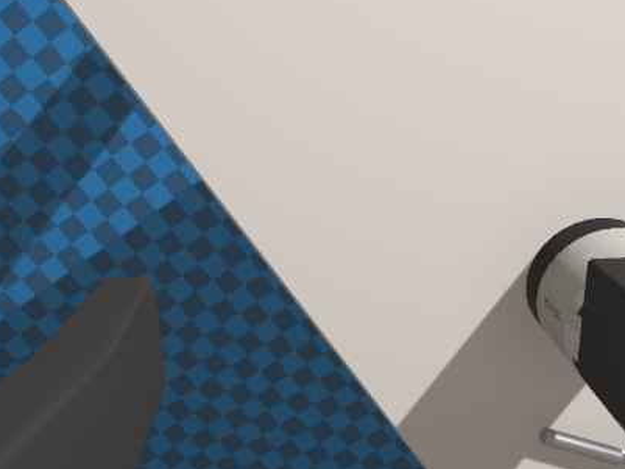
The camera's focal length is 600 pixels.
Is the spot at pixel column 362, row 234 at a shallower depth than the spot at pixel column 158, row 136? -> yes
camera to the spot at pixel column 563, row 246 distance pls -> 28.9 centimetres
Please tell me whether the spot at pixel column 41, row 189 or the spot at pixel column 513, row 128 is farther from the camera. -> the spot at pixel column 41, row 189
